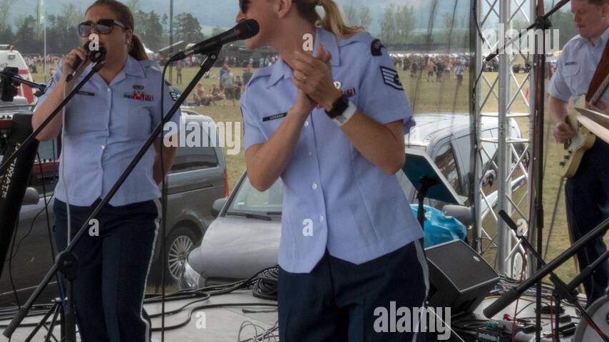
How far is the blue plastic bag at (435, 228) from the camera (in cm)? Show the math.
Edge pixels: (411, 205), (466, 240)
Actual size parallel to the image plane: about 41.5 cm
Size in the image = sqrt((466 - 411)^2 + (240 - 205)^2) = 65 px
Focal length: about 920 px
Depth = focal length * actual size / size in the image = 920 * 41.5 / 65 = 587.4 cm
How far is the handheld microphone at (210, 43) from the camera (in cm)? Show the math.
Edge pixels: (170, 63), (257, 22)
Actual size parallel to the image plane: about 21.7 cm
Size in the image = sqrt((257 - 170)^2 + (63 - 22)^2) = 96 px
Depth = focal length * actual size / size in the image = 920 * 21.7 / 96 = 208.0 cm
